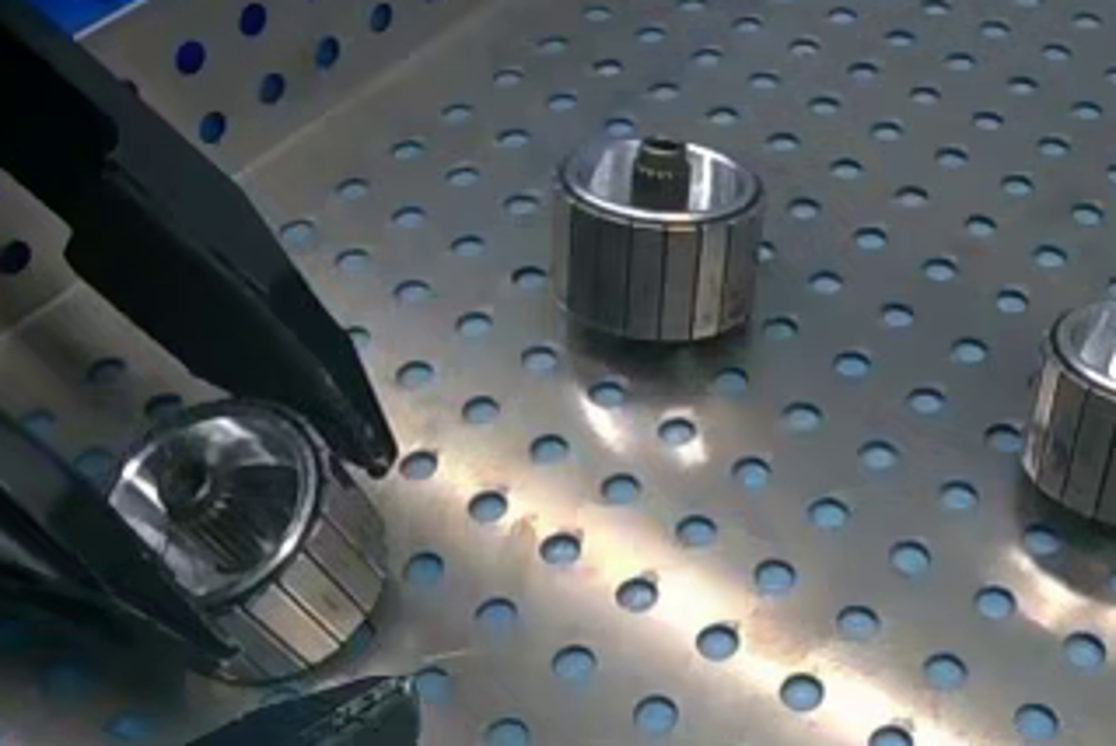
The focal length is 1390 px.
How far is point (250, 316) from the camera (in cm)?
21.0
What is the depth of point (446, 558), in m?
0.23
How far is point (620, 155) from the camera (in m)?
0.26
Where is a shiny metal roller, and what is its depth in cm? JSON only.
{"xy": [250, 513], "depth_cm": 20.9}
